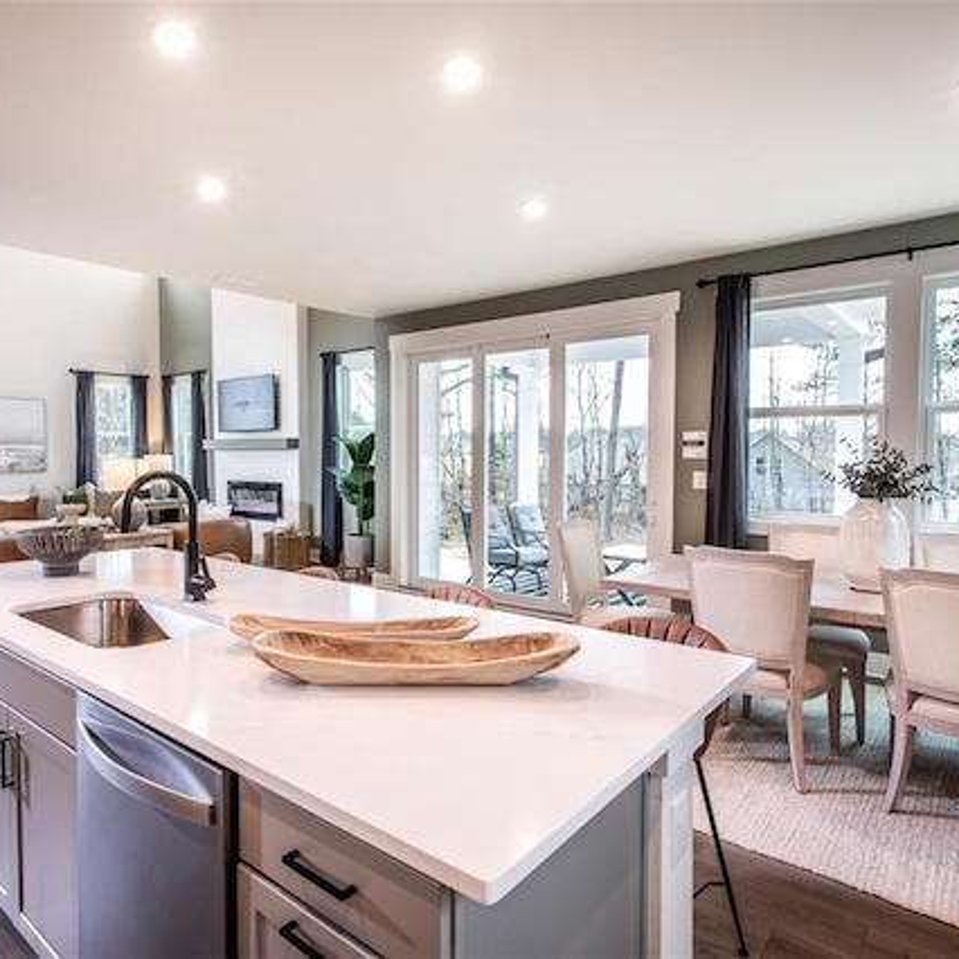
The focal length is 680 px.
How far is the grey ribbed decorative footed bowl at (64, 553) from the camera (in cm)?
242.6
